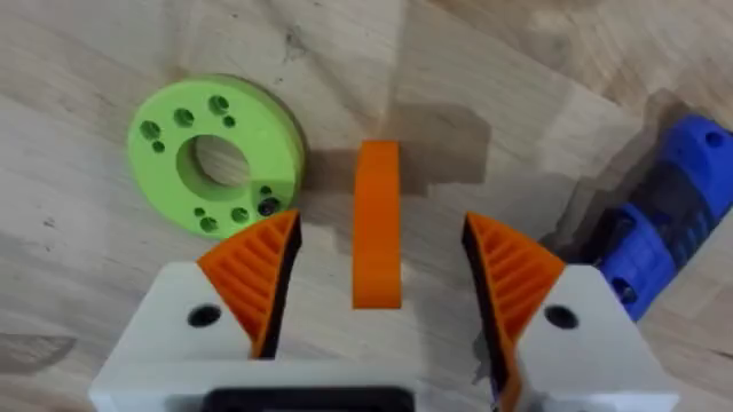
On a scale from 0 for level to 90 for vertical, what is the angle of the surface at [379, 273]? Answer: About 34°.
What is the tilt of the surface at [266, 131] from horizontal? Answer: About 5°.
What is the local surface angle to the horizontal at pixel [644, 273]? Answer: About 9°.
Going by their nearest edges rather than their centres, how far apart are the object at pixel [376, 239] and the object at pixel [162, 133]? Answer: About 3.0 cm.
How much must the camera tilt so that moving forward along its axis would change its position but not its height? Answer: About 61°.
